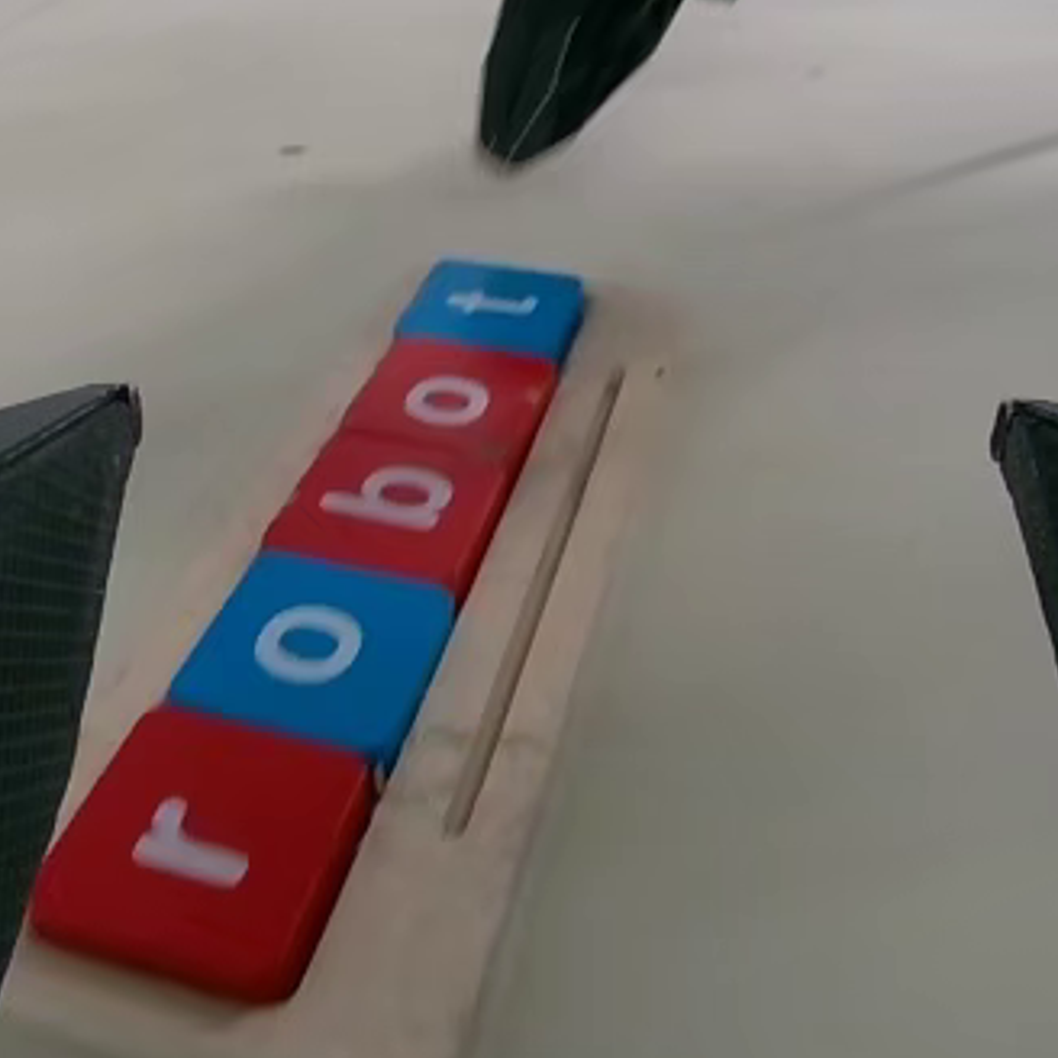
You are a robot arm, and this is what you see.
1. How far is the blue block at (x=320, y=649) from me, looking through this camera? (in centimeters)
18.3 cm
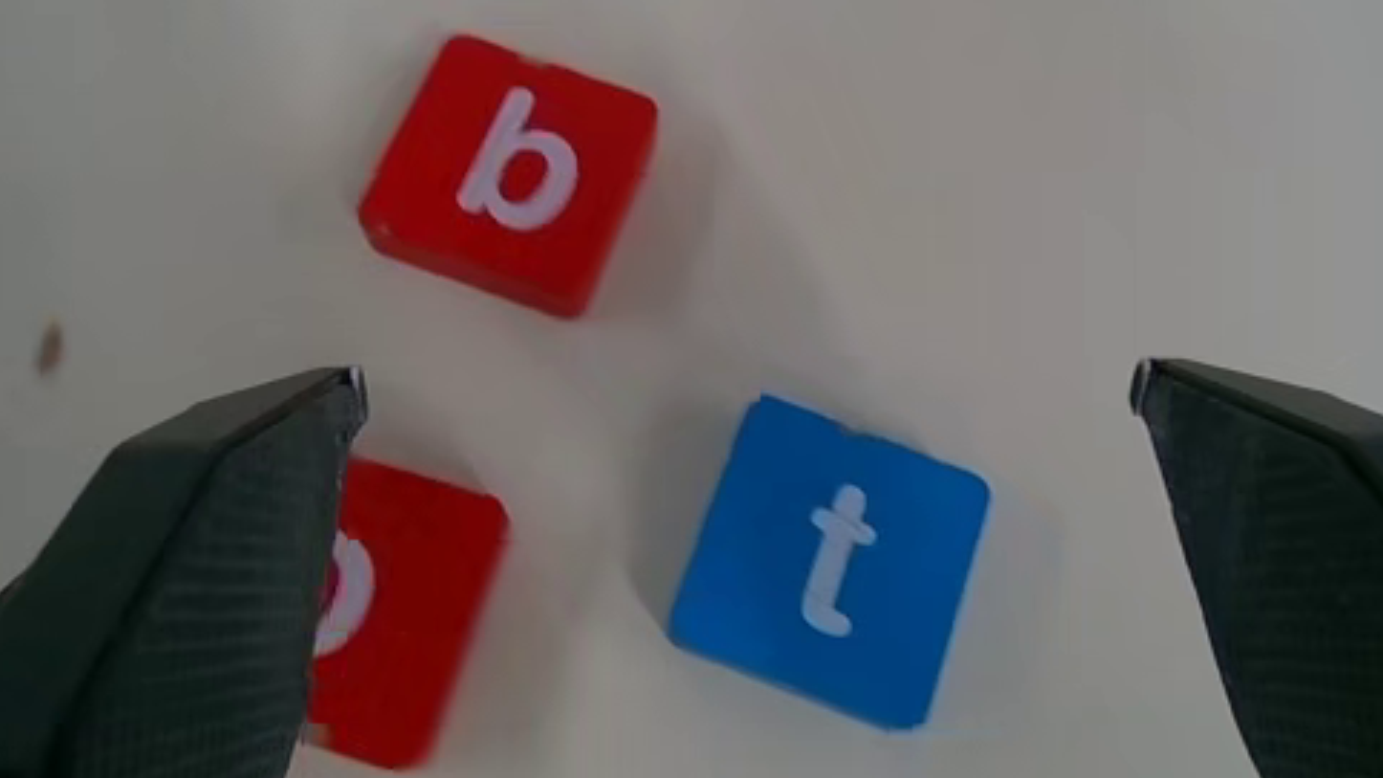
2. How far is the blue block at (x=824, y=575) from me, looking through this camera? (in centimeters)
13.4 cm
